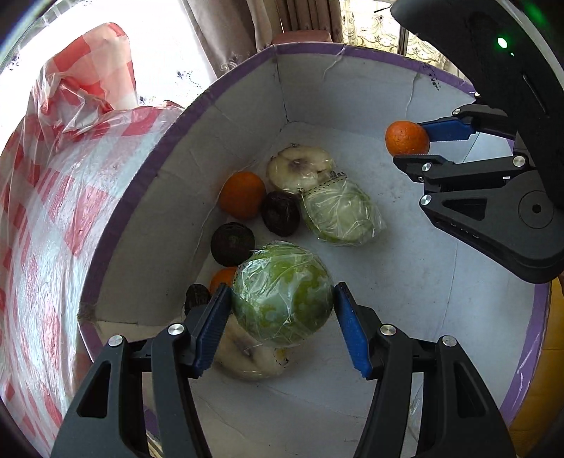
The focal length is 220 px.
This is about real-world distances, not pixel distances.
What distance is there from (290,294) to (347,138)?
21.7 cm

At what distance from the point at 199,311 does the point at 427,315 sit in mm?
182

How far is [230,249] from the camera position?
0.18 m

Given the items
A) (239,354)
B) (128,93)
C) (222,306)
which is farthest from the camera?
(128,93)

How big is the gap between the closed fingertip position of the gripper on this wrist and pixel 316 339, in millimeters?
68

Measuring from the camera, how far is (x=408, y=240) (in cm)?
18.1

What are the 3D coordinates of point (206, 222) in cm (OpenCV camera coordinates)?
(-7.2, -1.1, 19.5)

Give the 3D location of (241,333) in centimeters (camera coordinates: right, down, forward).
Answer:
(-3.0, 7.2, 14.3)

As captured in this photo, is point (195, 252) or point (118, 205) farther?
point (195, 252)

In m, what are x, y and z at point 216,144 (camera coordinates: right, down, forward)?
(-0.059, -0.078, 0.173)

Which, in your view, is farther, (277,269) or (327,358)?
(327,358)

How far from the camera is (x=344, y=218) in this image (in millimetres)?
161

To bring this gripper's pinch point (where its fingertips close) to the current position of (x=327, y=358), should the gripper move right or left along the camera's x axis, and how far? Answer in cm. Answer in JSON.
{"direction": "right", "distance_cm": 3.7}

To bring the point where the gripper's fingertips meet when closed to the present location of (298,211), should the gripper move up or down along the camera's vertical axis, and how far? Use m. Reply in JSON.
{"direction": "up", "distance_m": 0.054}

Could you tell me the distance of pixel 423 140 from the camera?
0.419 feet

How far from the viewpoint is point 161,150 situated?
0.410ft

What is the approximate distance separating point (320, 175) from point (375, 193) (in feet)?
0.22

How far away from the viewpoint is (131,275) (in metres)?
0.12

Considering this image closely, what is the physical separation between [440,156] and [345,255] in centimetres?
11.6

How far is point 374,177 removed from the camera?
0.21 m

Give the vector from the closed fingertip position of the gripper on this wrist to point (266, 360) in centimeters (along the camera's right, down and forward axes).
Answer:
(-1.2, 5.7, 0.7)

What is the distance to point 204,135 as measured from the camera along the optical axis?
6.14 inches

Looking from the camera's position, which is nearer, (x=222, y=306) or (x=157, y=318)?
(x=222, y=306)

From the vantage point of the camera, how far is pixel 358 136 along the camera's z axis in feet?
0.78

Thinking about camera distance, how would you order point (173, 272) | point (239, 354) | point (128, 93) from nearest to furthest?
point (239, 354)
point (173, 272)
point (128, 93)

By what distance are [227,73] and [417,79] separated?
0.18 meters

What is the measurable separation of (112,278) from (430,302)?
252 mm
